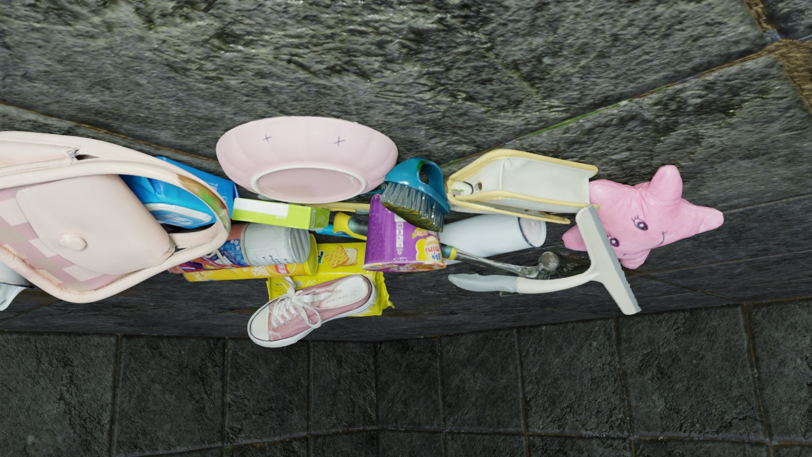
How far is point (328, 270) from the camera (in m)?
1.029
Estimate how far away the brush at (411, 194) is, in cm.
65.9
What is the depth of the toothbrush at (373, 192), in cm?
73.5
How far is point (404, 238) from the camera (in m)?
0.720
